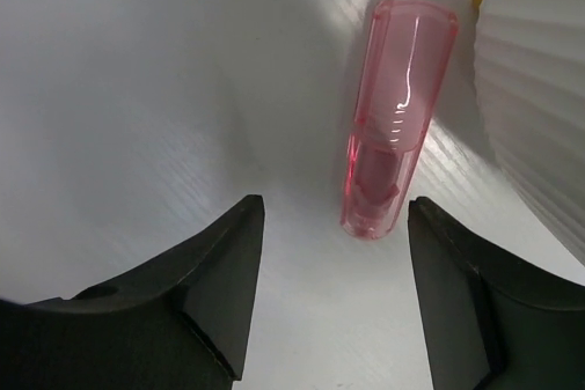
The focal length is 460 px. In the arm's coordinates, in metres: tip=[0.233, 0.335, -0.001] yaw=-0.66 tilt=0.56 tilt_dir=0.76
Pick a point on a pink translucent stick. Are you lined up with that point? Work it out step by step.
Pink translucent stick: pixel (393, 133)
Where the gripper would land: (330, 185)
Offset right in the image ≈ 0.020 m
Offset up in the image ≈ 0.021 m
Image right, in the arm's axes = (cos(yaw), sin(yaw)) = (cos(-0.66), sin(-0.66)) = (0.790, -0.613)
Image up, in the arm's axes = (-sin(yaw), cos(yaw)) = (0.613, 0.790)
Move = offset right * image right + offset up * image up = 0.020 * (0.790, -0.613) + 0.021 * (0.613, 0.790) = (0.029, 0.004) m
Target = tip + move = (0.233, 0.335) + (0.029, 0.004) = (0.262, 0.339) m
Length of the move = sqrt(0.029^2 + 0.004^2) = 0.029 m
Lined up (within 0.02 m)? 0.029 >= 0.02, so no
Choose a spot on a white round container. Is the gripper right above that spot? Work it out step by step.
White round container: pixel (584, 88)
Where the gripper would land: (330, 185)
Offset right in the image ≈ 0.041 m
Offset up in the image ≈ 0.048 m
Image right, in the arm's axes = (cos(yaw), sin(yaw)) = (cos(-0.66), sin(-0.66)) = (0.790, -0.613)
Image up, in the arm's axes = (-sin(yaw), cos(yaw)) = (0.613, 0.790)
Move = offset right * image right + offset up * image up = 0.041 * (0.790, -0.613) + 0.048 * (0.613, 0.790) = (0.062, 0.013) m
Target = tip + move = (0.233, 0.335) + (0.062, 0.013) = (0.295, 0.348) m
Length of the move = sqrt(0.062^2 + 0.013^2) = 0.063 m
Lined up (within 0.02 m)? 0.063 >= 0.02, so no
